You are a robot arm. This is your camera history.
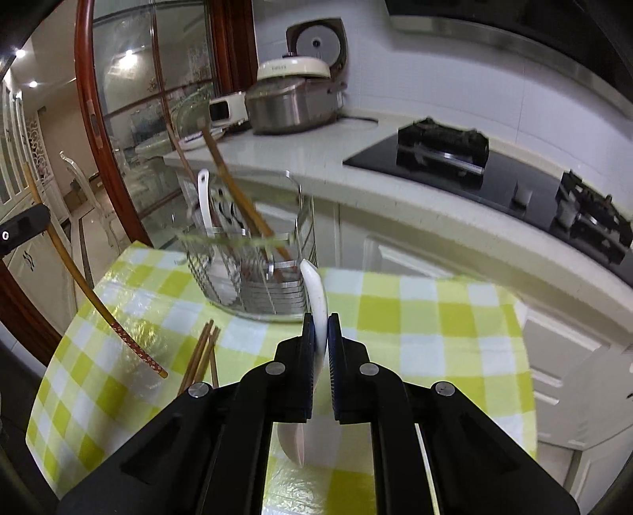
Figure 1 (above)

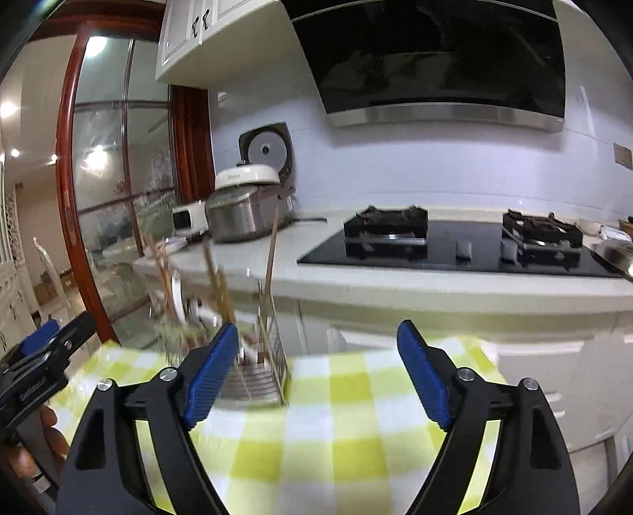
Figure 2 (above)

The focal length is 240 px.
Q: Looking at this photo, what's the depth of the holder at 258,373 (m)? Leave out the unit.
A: 0.250
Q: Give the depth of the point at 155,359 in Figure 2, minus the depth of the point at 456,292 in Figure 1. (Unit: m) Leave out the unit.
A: 0.054
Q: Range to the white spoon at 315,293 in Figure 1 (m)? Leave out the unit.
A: 0.111
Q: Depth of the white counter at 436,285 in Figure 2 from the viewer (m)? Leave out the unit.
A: 0.352
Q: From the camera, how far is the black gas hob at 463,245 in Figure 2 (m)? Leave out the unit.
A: 0.405
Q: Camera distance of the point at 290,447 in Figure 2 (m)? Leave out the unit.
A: 0.221
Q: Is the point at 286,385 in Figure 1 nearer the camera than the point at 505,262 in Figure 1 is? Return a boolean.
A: True
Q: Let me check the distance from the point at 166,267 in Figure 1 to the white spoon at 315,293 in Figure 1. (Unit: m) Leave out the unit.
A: 0.416
